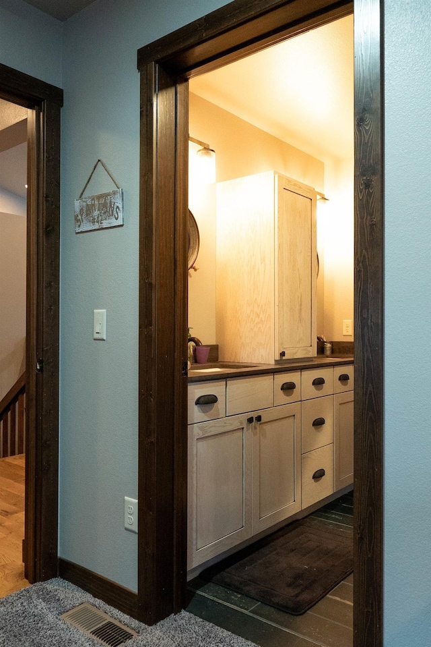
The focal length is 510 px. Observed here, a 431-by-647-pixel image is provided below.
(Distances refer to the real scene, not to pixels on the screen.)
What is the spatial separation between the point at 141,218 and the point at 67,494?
3.98ft

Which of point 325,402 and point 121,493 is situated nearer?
point 121,493

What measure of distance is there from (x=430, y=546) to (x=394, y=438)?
0.26 meters

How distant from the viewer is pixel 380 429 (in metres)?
1.29

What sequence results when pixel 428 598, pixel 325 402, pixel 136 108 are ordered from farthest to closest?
pixel 325 402 > pixel 136 108 > pixel 428 598

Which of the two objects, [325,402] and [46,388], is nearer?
[46,388]

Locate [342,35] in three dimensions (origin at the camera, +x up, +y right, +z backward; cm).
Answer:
(138, 61, -244)

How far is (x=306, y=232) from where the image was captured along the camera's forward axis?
10.3ft

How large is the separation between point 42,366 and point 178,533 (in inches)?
34.9

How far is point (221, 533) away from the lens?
7.45ft

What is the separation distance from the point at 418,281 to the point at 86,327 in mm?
1350

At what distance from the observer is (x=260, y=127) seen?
351 cm

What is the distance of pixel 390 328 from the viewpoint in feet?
4.22

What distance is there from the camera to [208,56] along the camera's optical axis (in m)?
1.81

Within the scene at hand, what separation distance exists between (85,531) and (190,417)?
2.09 ft

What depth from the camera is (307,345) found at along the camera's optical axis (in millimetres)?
3137

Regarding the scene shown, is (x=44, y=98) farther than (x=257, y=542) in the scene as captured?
No

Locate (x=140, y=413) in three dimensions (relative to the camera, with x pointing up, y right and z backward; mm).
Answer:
(-335, -279, -1883)

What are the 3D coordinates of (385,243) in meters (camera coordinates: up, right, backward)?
(0.20, 0.43, -1.29)

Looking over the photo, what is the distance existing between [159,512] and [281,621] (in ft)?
1.98

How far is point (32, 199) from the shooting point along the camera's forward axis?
2176mm

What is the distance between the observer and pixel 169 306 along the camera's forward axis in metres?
1.90

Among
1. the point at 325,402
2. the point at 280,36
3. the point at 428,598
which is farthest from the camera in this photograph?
the point at 325,402
